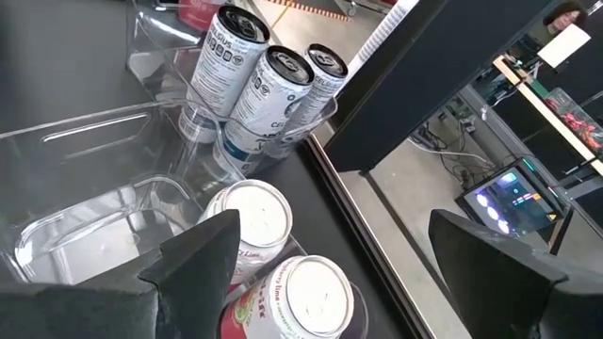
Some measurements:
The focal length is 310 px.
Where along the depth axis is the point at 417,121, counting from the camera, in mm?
1611
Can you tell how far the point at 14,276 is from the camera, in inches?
9.0
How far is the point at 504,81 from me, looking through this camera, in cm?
243.0
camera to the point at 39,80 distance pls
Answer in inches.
12.8
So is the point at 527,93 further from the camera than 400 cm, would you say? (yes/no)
No.
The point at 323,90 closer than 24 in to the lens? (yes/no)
Yes.
